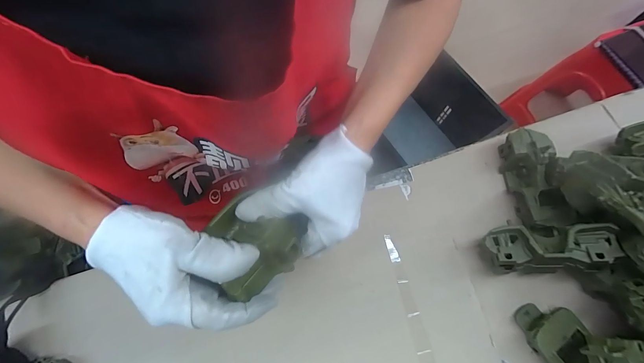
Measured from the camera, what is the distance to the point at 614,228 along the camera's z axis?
40.7cm

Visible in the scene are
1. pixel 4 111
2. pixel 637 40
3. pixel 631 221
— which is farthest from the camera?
pixel 637 40

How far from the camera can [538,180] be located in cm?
50.3

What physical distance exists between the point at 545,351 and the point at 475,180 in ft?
0.890

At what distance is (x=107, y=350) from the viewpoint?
1.453 feet

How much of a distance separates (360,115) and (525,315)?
16.98 inches

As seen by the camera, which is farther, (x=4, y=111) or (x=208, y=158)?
(x=208, y=158)

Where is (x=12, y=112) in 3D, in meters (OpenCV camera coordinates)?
(-0.154, -0.034, 0.149)

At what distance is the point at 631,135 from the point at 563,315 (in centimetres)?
36.0

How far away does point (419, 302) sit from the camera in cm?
47.3

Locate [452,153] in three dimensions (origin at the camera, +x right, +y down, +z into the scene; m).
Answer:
(0.245, -0.052, 0.559)

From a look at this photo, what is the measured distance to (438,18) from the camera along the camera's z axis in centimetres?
29.5

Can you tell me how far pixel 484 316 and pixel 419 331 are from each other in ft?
0.352

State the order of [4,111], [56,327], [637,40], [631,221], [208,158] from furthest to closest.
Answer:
[637,40], [56,327], [631,221], [208,158], [4,111]

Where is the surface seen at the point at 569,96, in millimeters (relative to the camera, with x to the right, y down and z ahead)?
(1181, -405, 1422)

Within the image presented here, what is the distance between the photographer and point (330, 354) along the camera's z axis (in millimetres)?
448

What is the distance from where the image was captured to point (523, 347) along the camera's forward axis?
45.7 centimetres

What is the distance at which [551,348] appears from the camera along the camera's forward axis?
0.414 meters

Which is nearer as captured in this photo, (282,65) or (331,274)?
(282,65)

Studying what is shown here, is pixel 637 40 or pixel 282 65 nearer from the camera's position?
pixel 282 65

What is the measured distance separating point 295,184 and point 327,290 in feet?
0.997

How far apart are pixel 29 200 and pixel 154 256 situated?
4.66 inches

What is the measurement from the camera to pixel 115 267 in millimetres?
200
